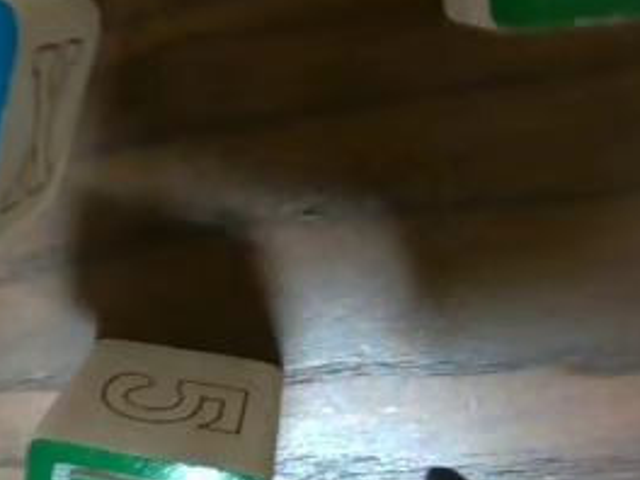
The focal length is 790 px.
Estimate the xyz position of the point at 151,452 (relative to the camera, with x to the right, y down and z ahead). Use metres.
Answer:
(-0.020, 0.025, 0.092)

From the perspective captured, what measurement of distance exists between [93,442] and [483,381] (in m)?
0.058

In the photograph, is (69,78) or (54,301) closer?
(69,78)

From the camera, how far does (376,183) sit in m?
0.112

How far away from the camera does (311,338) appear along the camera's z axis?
0.119 m

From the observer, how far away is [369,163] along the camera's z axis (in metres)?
0.111

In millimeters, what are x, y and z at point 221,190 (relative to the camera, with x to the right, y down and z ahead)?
(-14, -7, 113)

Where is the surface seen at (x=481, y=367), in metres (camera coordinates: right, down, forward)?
(0.023, 0.019, 0.120)

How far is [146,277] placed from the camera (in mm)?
117

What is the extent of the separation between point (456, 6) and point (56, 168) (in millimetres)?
55

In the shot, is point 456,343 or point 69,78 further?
point 456,343

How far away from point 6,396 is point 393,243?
0.220 feet

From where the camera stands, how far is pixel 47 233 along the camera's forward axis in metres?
0.115

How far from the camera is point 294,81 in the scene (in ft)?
0.355

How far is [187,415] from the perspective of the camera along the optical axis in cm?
10.1

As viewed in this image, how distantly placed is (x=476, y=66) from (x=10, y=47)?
60 millimetres

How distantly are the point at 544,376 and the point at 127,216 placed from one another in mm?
65

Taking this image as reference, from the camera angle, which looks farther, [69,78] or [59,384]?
[59,384]

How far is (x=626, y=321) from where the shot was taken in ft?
0.385

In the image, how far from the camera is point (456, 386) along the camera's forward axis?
121 millimetres
